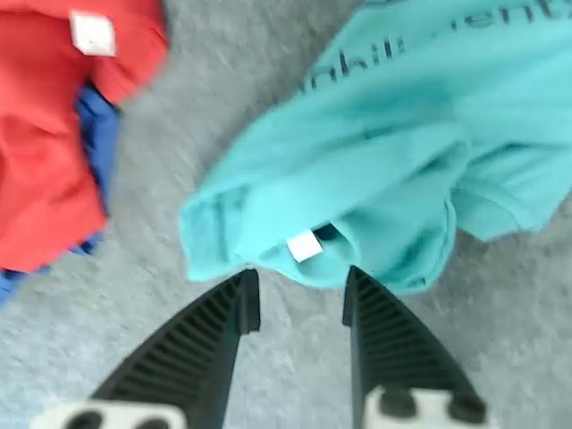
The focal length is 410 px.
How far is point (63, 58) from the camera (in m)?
0.184
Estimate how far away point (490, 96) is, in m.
0.184
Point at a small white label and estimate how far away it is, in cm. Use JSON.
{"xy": [305, 246], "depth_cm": 18.4}
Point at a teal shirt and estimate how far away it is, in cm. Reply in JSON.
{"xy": [440, 82], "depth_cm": 18.3}
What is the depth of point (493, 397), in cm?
27.5
